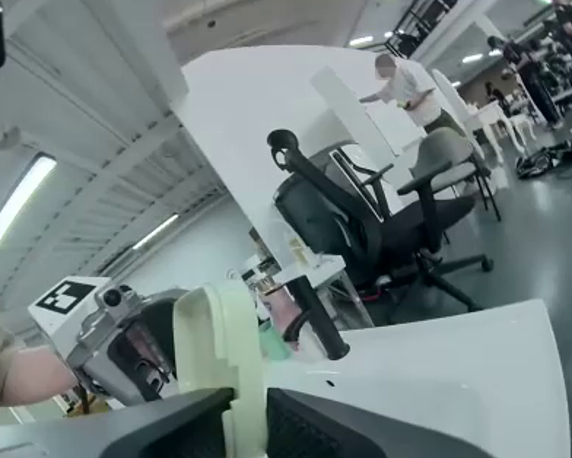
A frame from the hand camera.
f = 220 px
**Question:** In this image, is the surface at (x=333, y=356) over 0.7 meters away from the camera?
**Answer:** no

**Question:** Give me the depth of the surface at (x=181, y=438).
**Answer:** 0.05 meters

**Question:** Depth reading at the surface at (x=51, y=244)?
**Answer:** 1.91 meters

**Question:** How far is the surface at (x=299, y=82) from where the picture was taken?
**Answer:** 2.79 meters

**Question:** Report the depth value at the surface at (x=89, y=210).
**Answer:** 2.44 meters

